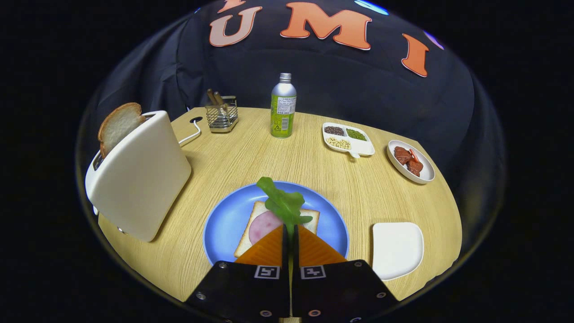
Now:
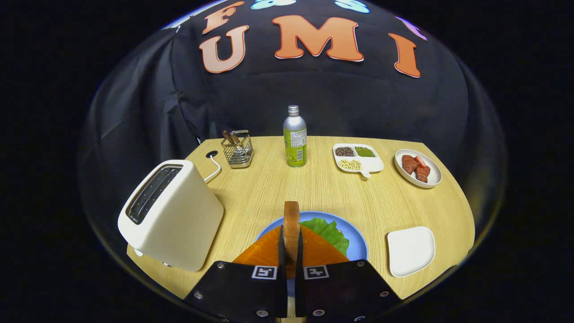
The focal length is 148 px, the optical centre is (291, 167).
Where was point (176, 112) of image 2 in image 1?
[171, 81]
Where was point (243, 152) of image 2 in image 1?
[226, 118]
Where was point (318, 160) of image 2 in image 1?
[305, 134]
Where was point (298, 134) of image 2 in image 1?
[287, 100]
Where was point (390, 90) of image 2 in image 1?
[393, 82]
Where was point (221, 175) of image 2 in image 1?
[199, 139]
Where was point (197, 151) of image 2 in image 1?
[182, 117]
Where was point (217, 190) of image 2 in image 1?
[191, 153]
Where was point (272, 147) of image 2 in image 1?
[259, 117]
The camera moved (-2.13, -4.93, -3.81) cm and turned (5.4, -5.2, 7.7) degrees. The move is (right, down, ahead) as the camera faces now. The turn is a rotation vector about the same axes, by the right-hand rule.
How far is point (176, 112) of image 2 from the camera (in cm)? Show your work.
Match in image 1: (171, 81)
Lens distortion: too large to triangulate
Depth ~ 61.8 cm
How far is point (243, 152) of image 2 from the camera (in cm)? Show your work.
Match in image 1: (226, 118)
Lens distortion: too large to triangulate
Depth ~ 44.4 cm
